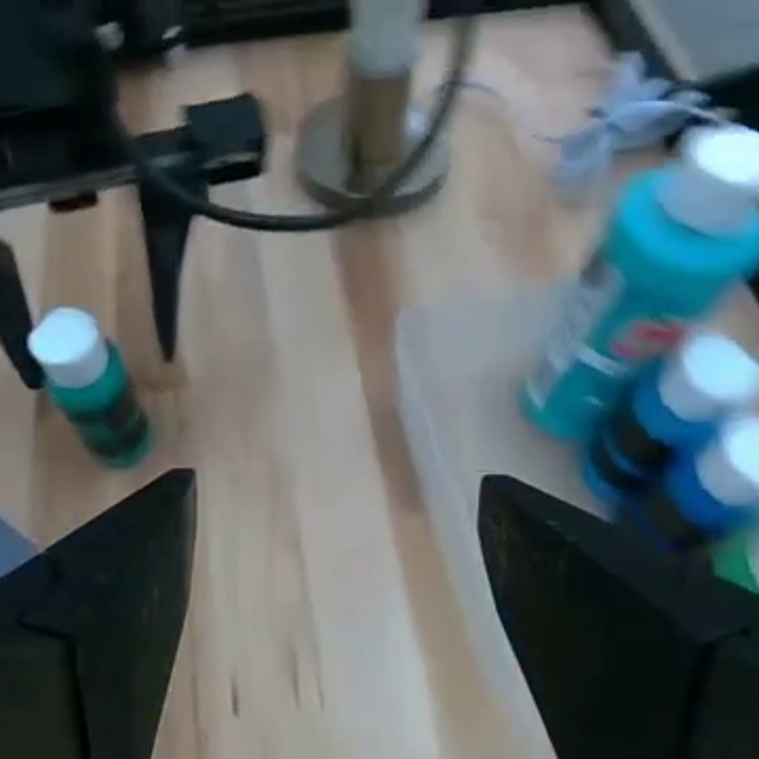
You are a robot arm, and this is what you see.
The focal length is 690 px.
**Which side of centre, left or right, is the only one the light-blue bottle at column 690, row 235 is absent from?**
Left

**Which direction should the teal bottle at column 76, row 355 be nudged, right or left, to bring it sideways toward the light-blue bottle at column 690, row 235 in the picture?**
Right

